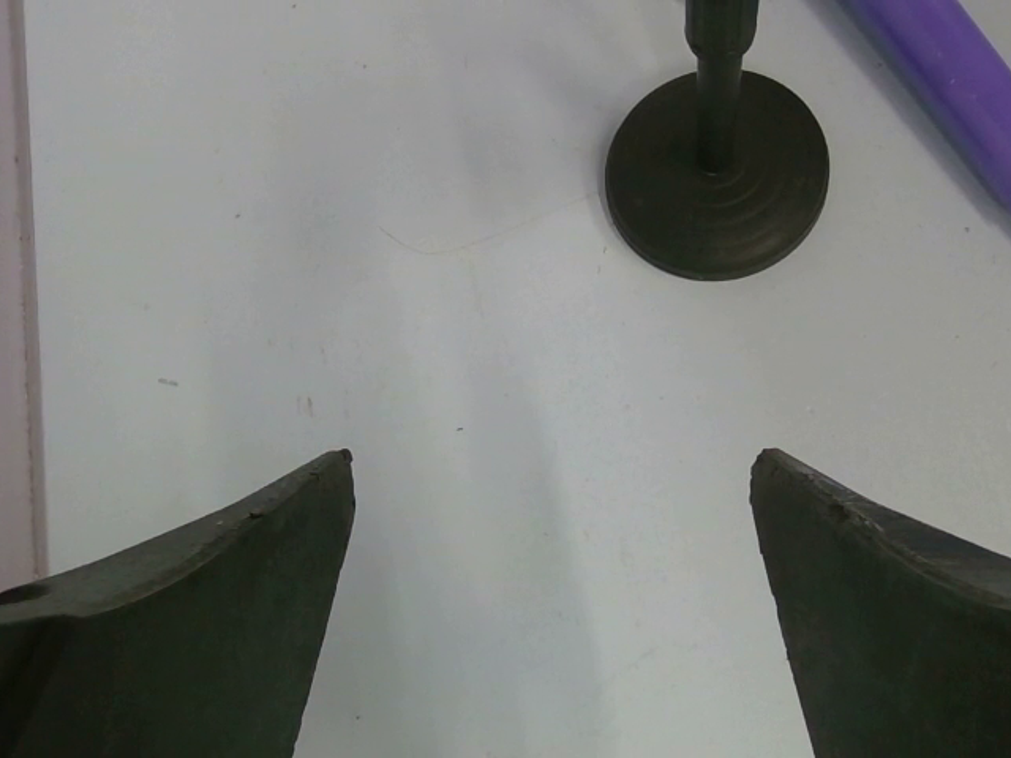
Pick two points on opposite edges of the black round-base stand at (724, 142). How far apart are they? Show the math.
True size ~ 10.1 cm
Edge pixels: (644, 99), (823, 196)
Apparent size = sqrt((823 - 644)**2 + (196 - 99)**2) = 204 px
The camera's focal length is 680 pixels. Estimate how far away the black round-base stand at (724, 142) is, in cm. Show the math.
Depth = focal length * true size / apparent size = 680 * 10.1 / 204 = 33.7 cm
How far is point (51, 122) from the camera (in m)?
0.443
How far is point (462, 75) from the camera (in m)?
0.386
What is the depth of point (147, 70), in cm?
43.4
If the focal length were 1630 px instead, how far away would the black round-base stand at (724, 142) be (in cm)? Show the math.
Depth = focal length * true size / apparent size = 1630 * 10.1 / 204 = 80.7 cm
